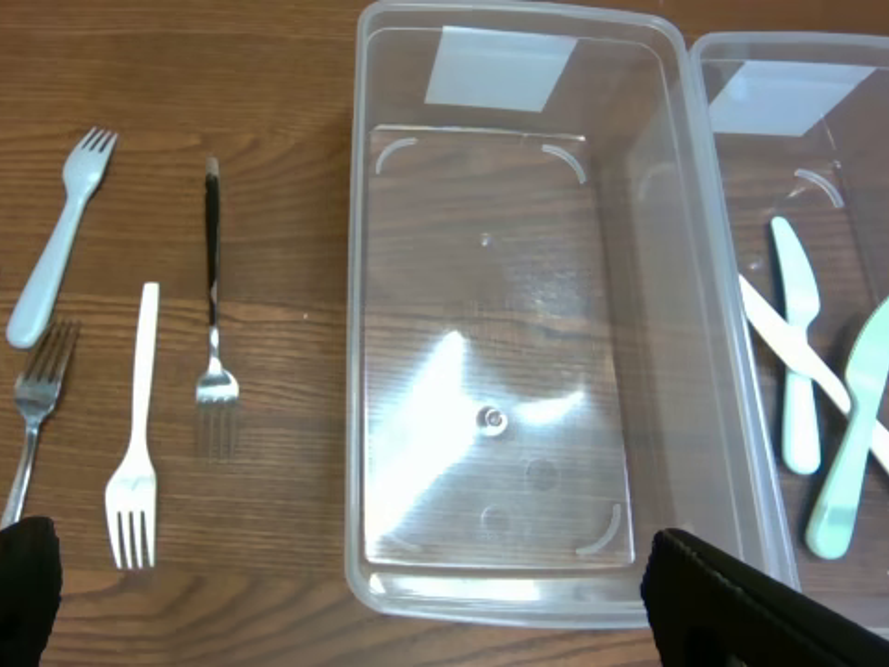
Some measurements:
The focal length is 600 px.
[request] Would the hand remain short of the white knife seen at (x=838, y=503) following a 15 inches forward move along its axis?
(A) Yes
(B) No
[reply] B
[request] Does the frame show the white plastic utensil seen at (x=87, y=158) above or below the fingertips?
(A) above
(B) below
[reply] A
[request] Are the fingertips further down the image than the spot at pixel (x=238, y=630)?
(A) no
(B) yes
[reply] A
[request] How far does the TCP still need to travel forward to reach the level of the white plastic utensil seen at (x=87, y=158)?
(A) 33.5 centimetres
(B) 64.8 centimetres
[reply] A
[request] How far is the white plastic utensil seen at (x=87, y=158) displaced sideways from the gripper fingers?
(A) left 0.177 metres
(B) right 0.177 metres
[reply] A
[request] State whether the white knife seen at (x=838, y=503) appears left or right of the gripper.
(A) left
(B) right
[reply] B
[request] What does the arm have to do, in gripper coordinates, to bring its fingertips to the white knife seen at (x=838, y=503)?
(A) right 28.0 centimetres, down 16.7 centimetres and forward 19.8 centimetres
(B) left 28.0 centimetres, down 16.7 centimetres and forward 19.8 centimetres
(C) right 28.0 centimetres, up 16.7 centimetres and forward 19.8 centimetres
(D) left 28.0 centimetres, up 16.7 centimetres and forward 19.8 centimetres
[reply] A
